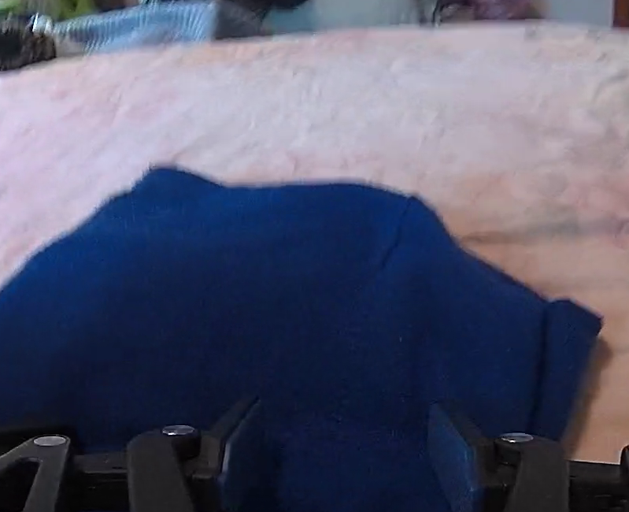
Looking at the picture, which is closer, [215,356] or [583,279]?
[215,356]

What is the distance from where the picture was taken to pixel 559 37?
537 mm

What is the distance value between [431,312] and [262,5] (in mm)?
1716

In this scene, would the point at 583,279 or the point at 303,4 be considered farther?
the point at 303,4

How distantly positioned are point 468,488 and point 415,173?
0.893 ft

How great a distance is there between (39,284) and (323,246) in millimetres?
119

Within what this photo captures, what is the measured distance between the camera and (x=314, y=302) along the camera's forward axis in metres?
0.205

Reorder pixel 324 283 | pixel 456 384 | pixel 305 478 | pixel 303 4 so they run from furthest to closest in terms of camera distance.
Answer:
1. pixel 303 4
2. pixel 324 283
3. pixel 456 384
4. pixel 305 478

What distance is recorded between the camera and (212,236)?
0.240 meters

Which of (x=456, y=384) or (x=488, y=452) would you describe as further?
(x=456, y=384)

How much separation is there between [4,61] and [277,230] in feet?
2.738

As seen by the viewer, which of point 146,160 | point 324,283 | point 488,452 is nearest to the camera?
point 488,452

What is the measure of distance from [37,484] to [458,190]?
28.2 centimetres

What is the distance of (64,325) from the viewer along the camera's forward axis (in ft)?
0.666

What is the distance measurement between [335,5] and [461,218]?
1665 millimetres

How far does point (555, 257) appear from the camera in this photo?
25.4cm

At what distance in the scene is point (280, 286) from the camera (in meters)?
0.212

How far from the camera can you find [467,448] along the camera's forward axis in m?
0.094

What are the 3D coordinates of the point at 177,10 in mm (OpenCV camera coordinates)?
(-249, -438, 966)

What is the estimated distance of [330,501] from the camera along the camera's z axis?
14.0 centimetres

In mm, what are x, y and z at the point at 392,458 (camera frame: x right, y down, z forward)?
(20, 54, 149)

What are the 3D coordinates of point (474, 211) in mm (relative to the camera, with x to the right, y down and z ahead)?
(83, -24, 299)

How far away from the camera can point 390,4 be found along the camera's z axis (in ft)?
5.694
